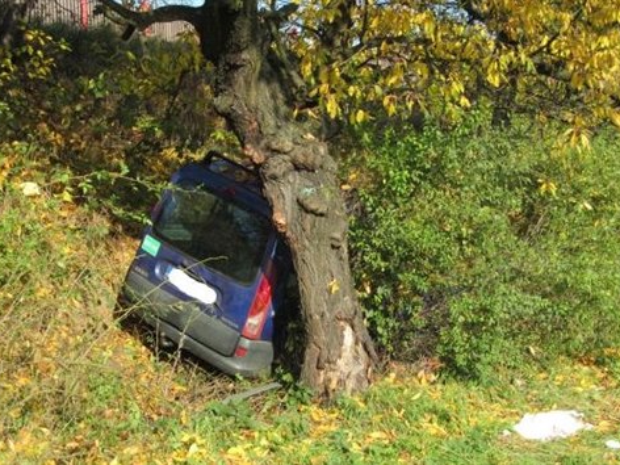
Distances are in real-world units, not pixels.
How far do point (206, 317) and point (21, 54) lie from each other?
652cm

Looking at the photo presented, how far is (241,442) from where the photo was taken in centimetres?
584

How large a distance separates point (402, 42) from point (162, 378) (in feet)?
12.0

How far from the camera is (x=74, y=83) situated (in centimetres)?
1205

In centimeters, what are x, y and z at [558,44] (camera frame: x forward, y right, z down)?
(787, 235, -178)

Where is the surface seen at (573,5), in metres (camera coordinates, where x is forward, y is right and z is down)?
(8.09, 2.56, -2.20)

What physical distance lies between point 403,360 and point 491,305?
100cm

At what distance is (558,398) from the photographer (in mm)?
7186

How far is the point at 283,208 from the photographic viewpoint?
6.54 metres

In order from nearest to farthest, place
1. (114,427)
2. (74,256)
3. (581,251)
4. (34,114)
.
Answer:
(114,427) < (74,256) < (581,251) < (34,114)

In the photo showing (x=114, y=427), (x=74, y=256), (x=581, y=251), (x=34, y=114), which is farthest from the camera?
(x=34, y=114)

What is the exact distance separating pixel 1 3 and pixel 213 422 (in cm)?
737

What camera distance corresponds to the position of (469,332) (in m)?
7.17

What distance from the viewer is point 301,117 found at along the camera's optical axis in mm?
7258

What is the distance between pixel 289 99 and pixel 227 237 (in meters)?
1.28

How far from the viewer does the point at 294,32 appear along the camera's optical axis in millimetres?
8577

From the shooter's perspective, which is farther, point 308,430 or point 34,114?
point 34,114

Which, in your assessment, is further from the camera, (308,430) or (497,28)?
(497,28)

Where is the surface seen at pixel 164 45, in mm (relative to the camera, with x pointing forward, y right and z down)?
(14898, -2626, -3386)

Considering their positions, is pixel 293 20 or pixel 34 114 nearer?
pixel 293 20

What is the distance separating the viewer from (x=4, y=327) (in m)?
4.72

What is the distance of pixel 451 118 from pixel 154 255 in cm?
286

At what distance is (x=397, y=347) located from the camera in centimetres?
747
